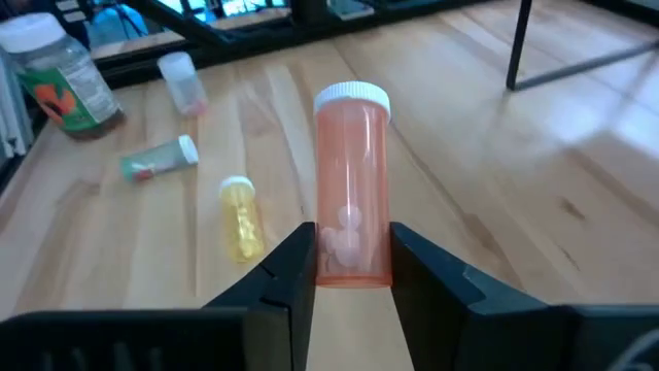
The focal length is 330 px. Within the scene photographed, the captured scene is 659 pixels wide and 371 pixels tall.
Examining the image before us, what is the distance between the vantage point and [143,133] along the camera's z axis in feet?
1.178

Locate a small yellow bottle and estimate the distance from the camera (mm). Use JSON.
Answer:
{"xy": [240, 215], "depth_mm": 250}

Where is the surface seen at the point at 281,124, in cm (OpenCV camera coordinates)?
(-4.7, -5.8, 34.1)

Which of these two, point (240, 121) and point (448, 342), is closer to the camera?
point (448, 342)

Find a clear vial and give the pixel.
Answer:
(181, 80)

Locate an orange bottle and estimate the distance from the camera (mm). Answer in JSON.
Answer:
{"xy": [352, 186], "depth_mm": 94}

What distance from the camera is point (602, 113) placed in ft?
0.957

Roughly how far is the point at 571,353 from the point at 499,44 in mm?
448

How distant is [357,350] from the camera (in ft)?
0.591

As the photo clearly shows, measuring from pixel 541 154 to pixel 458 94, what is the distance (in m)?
0.106

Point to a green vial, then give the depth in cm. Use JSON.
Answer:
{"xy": [158, 160], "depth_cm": 30.0}

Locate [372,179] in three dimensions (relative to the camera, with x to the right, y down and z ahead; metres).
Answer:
(0.013, 0.000, 0.096)

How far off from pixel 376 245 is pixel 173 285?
0.600 ft

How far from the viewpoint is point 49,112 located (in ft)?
1.093

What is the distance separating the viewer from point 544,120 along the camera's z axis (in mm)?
296

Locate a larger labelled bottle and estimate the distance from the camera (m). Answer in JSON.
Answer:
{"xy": [59, 74], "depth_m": 0.311}

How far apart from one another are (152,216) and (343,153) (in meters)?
0.229

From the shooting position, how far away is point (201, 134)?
34.5 centimetres

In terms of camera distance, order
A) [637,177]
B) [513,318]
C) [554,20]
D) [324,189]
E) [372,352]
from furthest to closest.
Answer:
1. [554,20]
2. [637,177]
3. [372,352]
4. [324,189]
5. [513,318]

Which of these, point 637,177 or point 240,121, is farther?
point 240,121

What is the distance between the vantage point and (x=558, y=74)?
34.0 centimetres

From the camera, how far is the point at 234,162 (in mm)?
307
